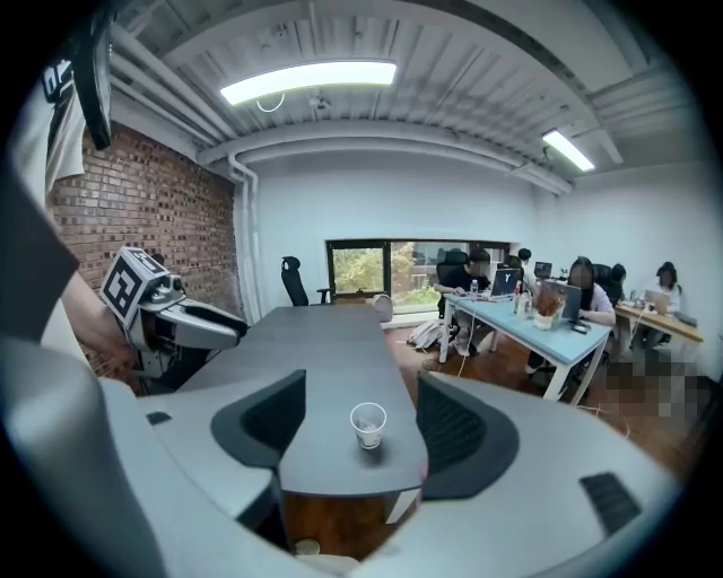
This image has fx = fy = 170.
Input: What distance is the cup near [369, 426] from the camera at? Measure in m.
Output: 0.324
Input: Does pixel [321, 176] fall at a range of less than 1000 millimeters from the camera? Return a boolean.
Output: false
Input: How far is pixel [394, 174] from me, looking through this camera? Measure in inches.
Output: 85.0
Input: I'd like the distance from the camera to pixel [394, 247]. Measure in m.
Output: 2.549
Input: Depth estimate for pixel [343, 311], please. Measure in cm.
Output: 122.6
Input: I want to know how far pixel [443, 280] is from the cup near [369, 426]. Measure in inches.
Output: 75.0
